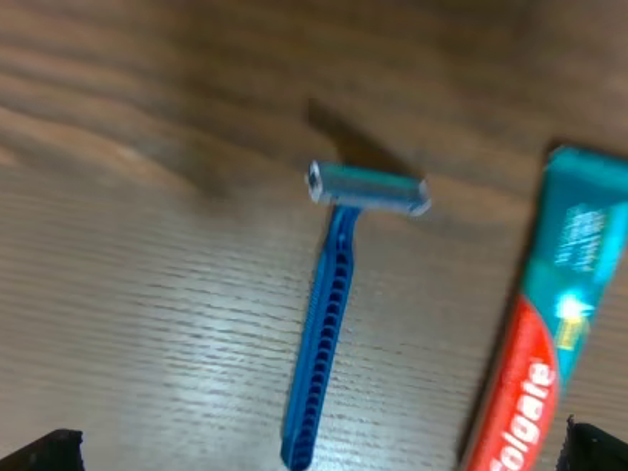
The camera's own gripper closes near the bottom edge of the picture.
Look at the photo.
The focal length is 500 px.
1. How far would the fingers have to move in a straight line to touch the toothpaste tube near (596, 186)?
approximately 134 mm
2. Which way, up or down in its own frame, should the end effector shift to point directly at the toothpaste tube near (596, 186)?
up
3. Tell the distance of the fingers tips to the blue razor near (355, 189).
approximately 87 mm
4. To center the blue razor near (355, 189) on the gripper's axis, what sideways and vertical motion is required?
right by 15 mm, then up by 28 mm
